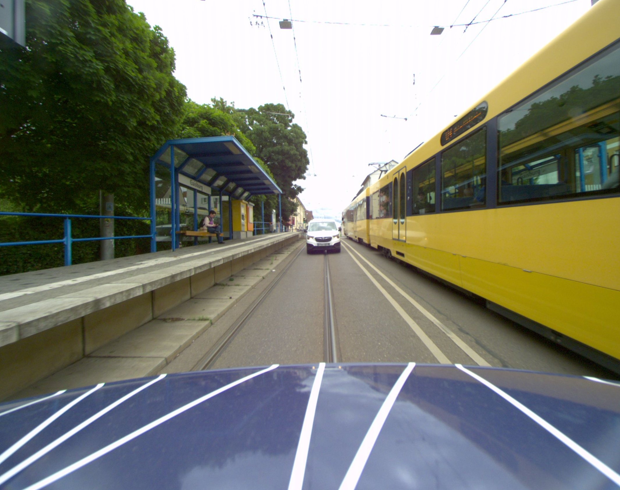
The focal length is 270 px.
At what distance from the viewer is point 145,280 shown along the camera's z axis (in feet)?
13.7

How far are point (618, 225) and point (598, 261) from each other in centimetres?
32

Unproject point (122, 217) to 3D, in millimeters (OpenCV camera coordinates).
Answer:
(-6742, -1000, 9926)

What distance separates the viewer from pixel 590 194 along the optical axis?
204 cm

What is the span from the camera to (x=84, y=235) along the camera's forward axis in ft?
28.5

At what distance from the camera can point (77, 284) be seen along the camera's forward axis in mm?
4168

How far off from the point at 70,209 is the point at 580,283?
10622mm

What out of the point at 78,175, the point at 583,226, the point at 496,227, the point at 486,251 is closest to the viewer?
the point at 583,226

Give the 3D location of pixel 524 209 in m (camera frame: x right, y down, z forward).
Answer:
(2.71, -0.44, 3.18)

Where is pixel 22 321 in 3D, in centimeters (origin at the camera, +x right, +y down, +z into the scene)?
(-250, 65, 249)

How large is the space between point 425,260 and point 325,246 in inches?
332

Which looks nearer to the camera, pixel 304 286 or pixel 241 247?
pixel 304 286

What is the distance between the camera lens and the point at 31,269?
7.15 meters

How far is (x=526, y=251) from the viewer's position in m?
2.77

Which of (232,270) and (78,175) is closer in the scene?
(78,175)

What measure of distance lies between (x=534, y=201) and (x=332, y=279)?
225 inches

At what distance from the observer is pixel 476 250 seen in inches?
147

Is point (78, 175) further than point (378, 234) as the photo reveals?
No

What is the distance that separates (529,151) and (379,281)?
4.56 m

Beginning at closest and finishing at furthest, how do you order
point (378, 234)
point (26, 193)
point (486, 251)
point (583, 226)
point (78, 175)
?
point (583, 226), point (486, 251), point (78, 175), point (26, 193), point (378, 234)

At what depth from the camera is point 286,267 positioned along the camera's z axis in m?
10.8

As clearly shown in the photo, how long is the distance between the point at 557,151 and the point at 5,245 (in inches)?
478

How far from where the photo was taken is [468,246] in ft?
12.9
